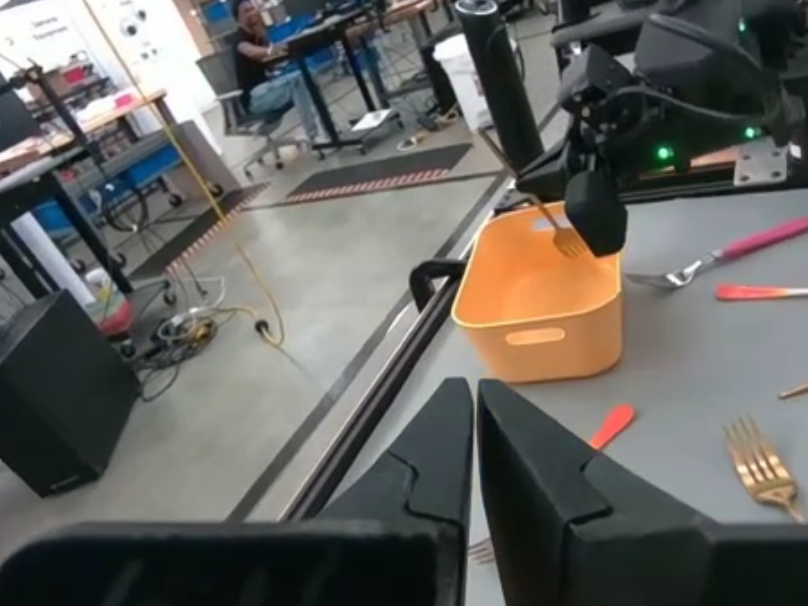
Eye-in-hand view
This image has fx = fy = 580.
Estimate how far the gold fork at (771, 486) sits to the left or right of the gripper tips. About 20.6 centimetres right, I think.
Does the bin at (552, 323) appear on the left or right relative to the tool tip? Going by the photo, right.
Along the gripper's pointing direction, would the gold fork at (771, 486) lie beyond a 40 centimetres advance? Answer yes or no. no
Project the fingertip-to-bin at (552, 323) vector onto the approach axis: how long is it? Something like 31.8 centimetres.
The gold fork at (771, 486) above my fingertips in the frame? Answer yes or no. No.
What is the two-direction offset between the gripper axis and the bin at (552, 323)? It's 9.0 centimetres right and 11.3 centimetres down.
